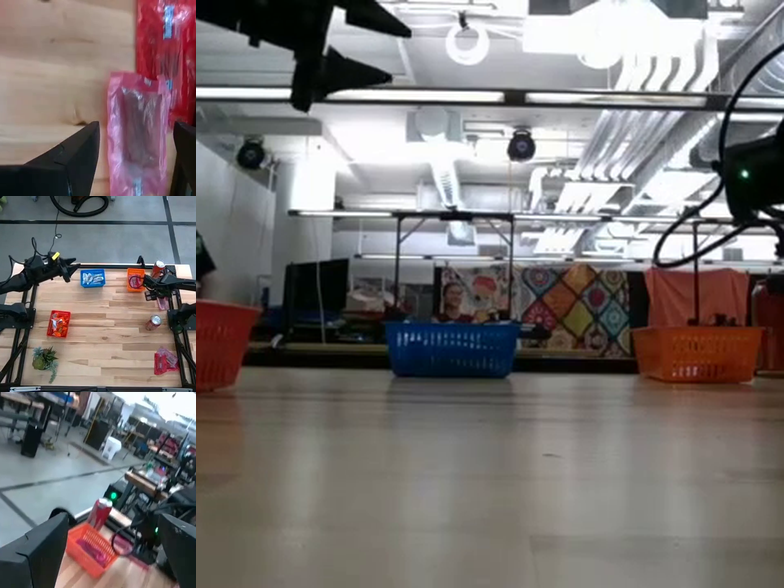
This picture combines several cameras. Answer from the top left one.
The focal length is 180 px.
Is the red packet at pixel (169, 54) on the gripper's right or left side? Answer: Right.
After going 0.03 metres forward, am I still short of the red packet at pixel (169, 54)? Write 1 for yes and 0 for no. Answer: 1
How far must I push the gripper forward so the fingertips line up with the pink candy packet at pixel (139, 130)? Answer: 30 millimetres.
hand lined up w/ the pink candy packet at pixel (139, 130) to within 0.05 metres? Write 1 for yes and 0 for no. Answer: 1
